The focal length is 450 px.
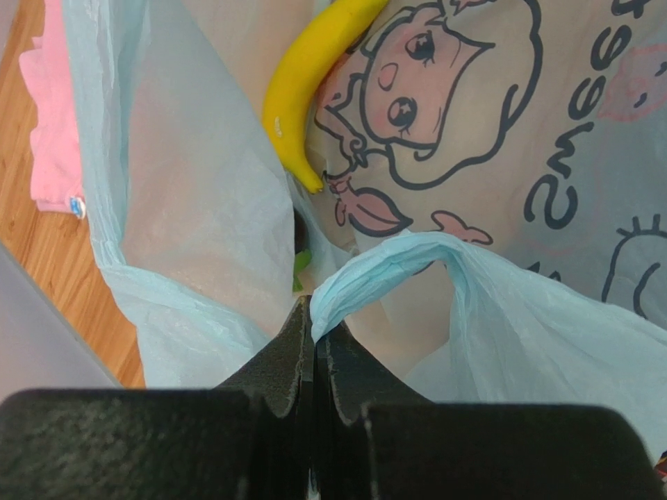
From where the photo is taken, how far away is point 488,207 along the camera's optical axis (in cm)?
31.7

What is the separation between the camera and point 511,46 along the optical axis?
302 mm

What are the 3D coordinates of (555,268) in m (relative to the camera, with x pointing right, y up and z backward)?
(0.146, -0.012, -0.301)

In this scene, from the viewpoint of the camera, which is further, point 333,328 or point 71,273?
point 71,273

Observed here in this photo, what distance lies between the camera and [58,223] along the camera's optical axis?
0.55m

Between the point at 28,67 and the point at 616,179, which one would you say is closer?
the point at 616,179

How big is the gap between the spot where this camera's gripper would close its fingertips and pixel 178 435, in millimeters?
117

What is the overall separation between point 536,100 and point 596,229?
0.09 metres

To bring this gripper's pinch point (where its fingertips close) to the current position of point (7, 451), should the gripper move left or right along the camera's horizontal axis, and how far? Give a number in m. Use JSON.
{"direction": "left", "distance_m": 0.018}

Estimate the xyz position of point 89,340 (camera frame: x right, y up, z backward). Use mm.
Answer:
(-287, -107, -517)

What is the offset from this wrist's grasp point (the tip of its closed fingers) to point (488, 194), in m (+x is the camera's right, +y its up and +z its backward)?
(0.112, 0.059, -0.167)

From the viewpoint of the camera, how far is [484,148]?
314 millimetres

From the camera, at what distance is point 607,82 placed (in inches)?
10.99

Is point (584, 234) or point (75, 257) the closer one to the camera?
point (584, 234)

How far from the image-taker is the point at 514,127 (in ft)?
1.00

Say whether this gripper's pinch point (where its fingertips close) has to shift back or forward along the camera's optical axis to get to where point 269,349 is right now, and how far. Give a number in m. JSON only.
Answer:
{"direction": "back", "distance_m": 0.047}

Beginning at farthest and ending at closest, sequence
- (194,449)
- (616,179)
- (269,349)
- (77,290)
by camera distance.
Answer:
(77,290)
(616,179)
(269,349)
(194,449)

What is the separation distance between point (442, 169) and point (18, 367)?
0.53m

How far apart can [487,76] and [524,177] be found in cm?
7.3

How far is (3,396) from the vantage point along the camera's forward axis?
1.580 ft

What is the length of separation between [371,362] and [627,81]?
0.901 feet

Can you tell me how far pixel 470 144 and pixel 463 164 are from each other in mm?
14

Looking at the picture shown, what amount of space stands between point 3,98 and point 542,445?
2.589 feet

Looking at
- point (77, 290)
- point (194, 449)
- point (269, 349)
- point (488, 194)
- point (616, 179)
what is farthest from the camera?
point (77, 290)

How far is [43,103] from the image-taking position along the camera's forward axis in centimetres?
53.5

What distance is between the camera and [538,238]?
1.002ft

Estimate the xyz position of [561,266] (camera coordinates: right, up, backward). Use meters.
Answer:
(0.150, -0.011, -0.299)
